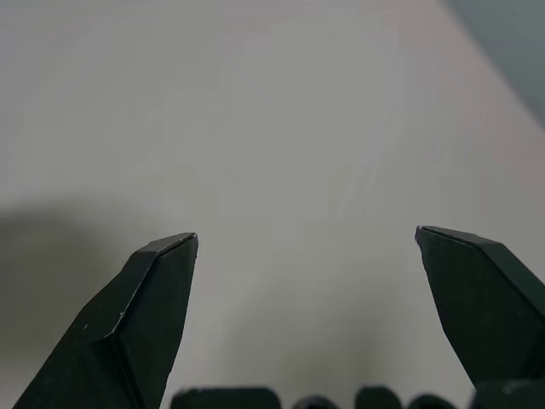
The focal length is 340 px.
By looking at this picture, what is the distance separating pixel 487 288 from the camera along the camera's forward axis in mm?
71

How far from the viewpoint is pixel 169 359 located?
76mm

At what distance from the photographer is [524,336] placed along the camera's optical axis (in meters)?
0.062

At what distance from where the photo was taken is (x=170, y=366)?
0.078 m

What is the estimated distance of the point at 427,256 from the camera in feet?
0.312

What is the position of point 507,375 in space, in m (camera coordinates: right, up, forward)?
(0.046, -0.033, 0.064)

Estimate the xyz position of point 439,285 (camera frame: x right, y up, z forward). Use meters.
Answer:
(0.046, -0.022, 0.089)

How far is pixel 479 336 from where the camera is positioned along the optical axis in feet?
0.240

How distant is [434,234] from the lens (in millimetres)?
93

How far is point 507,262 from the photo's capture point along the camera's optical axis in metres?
0.070

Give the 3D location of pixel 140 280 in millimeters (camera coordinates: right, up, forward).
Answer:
(-26, -16, 68)

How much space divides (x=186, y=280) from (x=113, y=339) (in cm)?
3.5

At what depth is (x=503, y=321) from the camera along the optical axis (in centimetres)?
6.6
